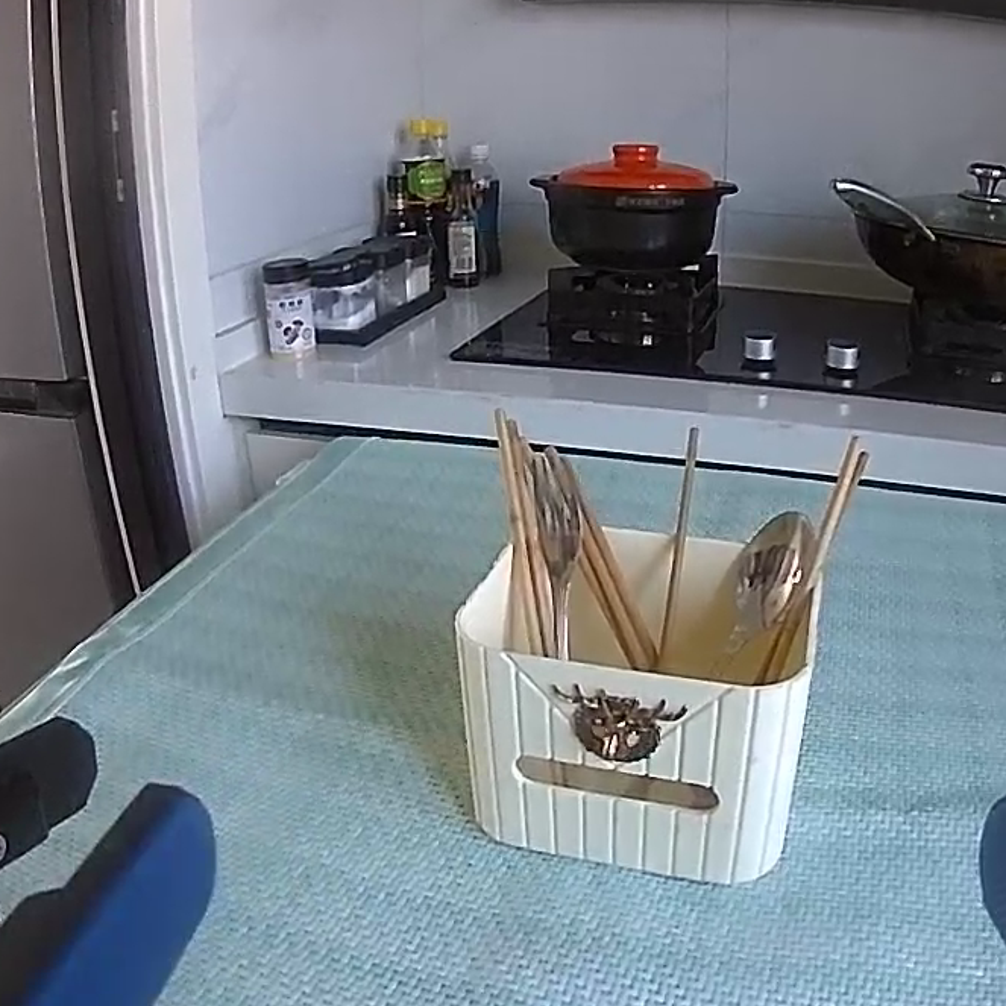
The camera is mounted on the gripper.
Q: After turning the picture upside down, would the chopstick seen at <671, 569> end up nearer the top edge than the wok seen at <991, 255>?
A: yes
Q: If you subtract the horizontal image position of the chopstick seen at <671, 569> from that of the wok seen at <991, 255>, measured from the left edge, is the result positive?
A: yes
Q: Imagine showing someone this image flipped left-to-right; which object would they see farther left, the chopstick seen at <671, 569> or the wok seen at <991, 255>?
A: the wok
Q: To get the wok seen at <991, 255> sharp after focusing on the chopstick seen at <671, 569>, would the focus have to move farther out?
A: yes
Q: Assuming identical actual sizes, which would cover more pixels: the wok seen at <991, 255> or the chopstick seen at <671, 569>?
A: the chopstick
